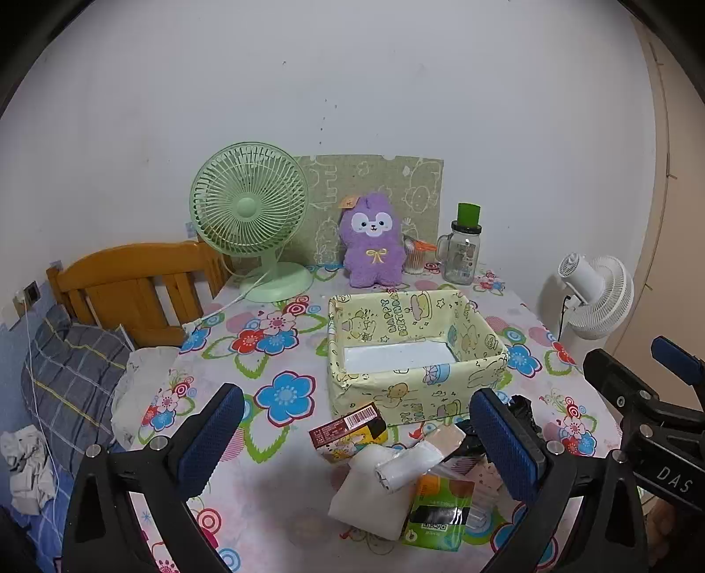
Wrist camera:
1. I want the one farther from the camera, the small red carton or the furry purple plush toy.
1: the small red carton
2: the furry purple plush toy
2
2. Could you tell me whether the furry purple plush toy would fit into a gap 9.1 cm wide?
1: Yes
2: No
2
3. Between the counter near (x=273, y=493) and the small red carton near (x=346, y=425), what's the distance?
1: 7.7 cm
2: 16.6 cm
3: 11.3 cm
3
4. Tell me which of the rolled white bag and the mint-green desk fan is more distant from the lens.
1: the rolled white bag
2: the mint-green desk fan
2
